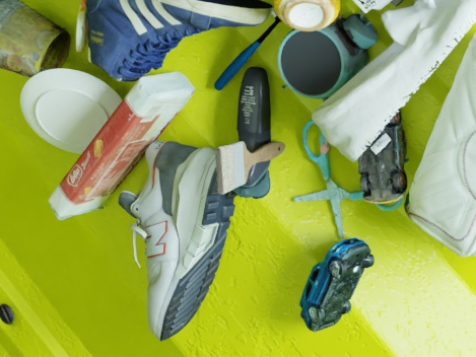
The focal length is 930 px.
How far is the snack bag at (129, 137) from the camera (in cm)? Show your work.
Edge pixels: (177, 72), (57, 217)
Physical size parallel to the image plane ≈ 22.0 cm
Size in pixels = √((177 - 57)² + (217 - 72)²) = 188 px
Depth = focal length × physical size / size in pixels = 930 × 22.0 / 188 = 108.8 cm
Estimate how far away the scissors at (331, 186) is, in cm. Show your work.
Edge pixels: (302, 126), (400, 204)
Physical size parallel to the image plane ≈ 13.3 cm
Size in pixels = √((400 - 302)² + (204 - 126)²) = 125 px
Depth = focal length × physical size / size in pixels = 930 × 13.3 / 125 = 99.0 cm
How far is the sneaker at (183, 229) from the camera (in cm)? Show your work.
Edge pixels: (154, 143), (194, 315)
Physical size parallel to the image plane ≈ 20.5 cm
Size in pixels = √((194 - 154)² + (315 - 143)²) = 177 px
Depth = focal length × physical size / size in pixels = 930 × 20.5 / 177 = 107.7 cm
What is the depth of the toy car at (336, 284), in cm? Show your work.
Edge pixels: (357, 238), (310, 330)
Physical size parallel to the image plane ≈ 11.1 cm
Size in pixels = √((357 - 310)² + (330 - 238)²) = 103 px
Depth = focal length × physical size / size in pixels = 930 × 11.1 / 103 = 100.2 cm
